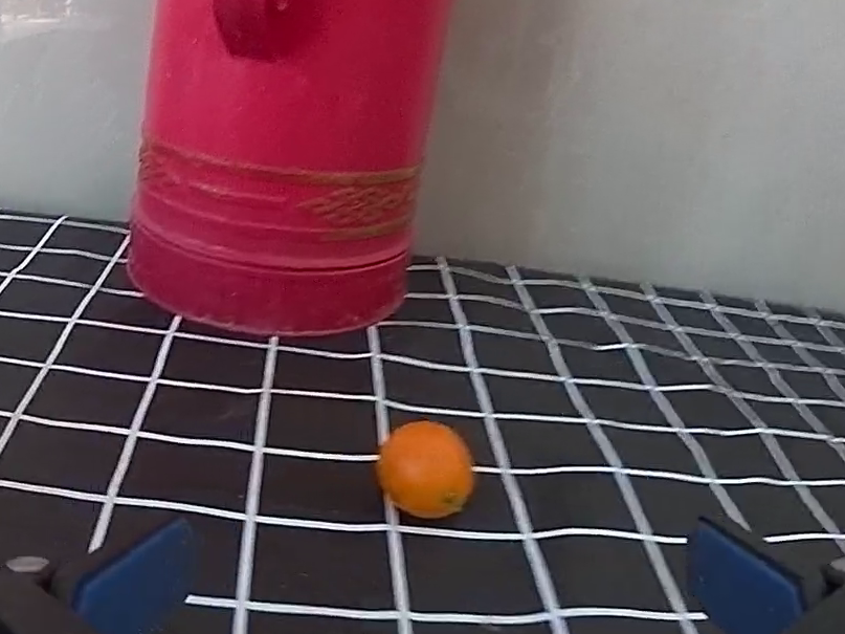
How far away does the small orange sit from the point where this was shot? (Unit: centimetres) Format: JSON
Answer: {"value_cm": 24.5}
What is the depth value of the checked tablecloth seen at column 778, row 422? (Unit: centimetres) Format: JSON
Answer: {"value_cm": 36.9}
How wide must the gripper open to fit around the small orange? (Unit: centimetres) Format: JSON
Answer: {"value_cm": 3.2}
